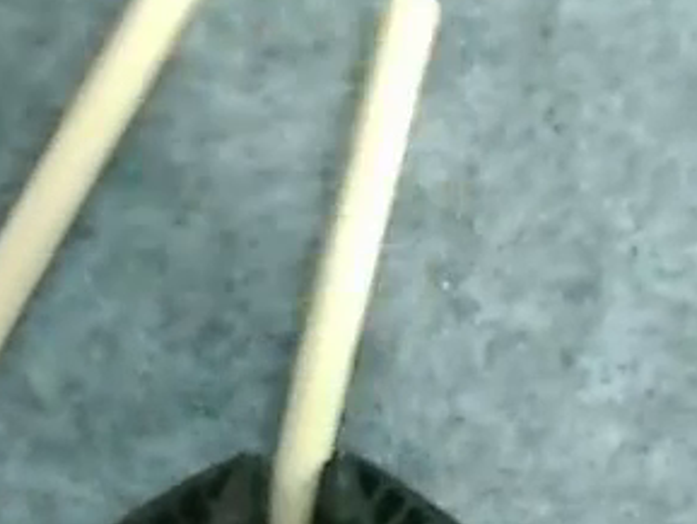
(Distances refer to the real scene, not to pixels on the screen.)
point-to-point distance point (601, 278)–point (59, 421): 7.5 centimeters
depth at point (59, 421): 14.8 centimeters
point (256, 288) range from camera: 14.5 centimeters
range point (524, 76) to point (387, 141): 2.0 centimeters
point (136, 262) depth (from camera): 14.7 centimeters
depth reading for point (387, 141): 14.3 centimeters
